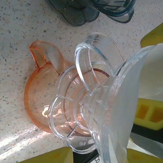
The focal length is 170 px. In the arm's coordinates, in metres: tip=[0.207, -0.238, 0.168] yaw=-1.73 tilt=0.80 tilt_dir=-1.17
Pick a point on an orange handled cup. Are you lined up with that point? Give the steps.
Orange handled cup: at (38, 104)
Spot straight below the gripper: (96, 156)
Error right in the image ≈ 0.029 m, after correcting for the viewing angle (in raw pixels, the point is left of the landing spot)
Error up in the image ≈ 0.011 m
Image right, in the arm's axes = (cos(yaw), sin(yaw)) = (cos(-1.73), sin(-1.73)) = (-0.159, -0.987)
Image up, in the arm's axes = (-sin(yaw), cos(yaw)) = (0.987, -0.159)
Move = error right · image right + error up · image up = 0.029 · (-0.159, -0.987) + 0.011 · (0.987, -0.159) = (0.006, -0.030) m
New position = tip + move = (0.207, -0.238) + (0.006, -0.030) = (0.213, -0.268) m
Length of the move = √(0.006² + (-0.030)²) = 0.031 m
Lined up (within 0.02 m)? 0.031 ≥ 0.02, so no
